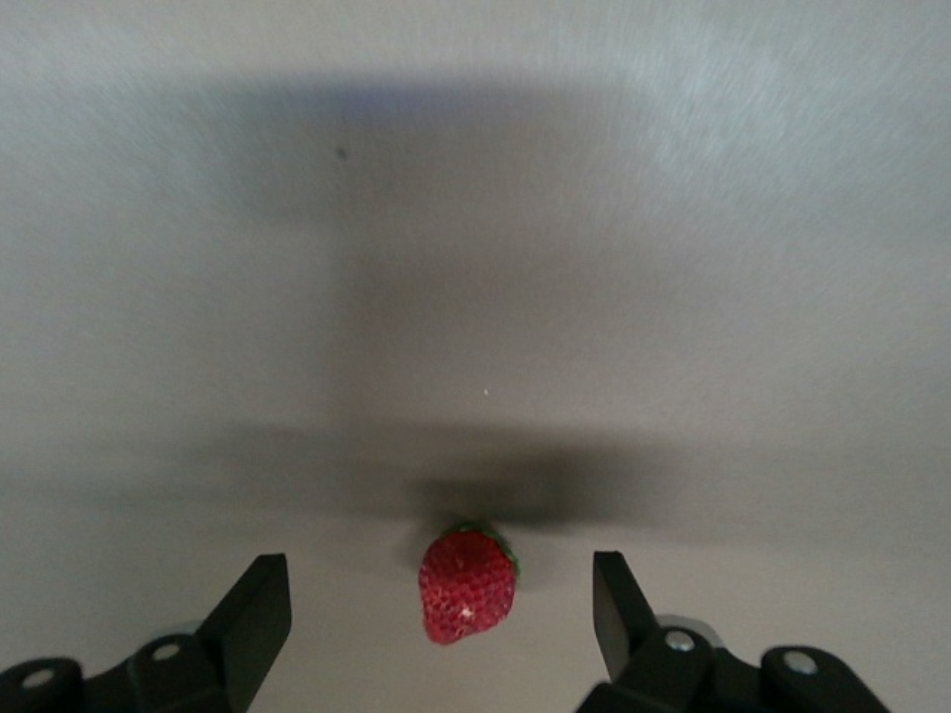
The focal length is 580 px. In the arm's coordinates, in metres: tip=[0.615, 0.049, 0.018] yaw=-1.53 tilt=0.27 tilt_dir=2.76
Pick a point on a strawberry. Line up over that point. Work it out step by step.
Strawberry: at (470, 565)
Spot straight below the gripper: (455, 507)
Error right in the picture: about 0.007 m
Error up in the picture: about -0.010 m
Picture right, in the arm's axes = (cos(yaw), sin(yaw)) = (cos(-1.53), sin(-1.53)) = (0.041, -0.999)
Picture up, in the arm's axes = (-sin(yaw), cos(yaw)) = (0.999, 0.041)
Move = error right * picture right + error up * picture up = 0.007 * (0.041, -0.999) + (-0.010) * (0.999, 0.041) = (-0.010, -0.007) m
New position = tip + move = (0.615, 0.049) + (-0.010, -0.007) = (0.605, 0.042) m
Length of the move = sqrt((-0.010)^2 + (-0.007)^2) = 0.012 m
Lined up before moving (within 0.02 m)? 0.012 < 0.02, so yes
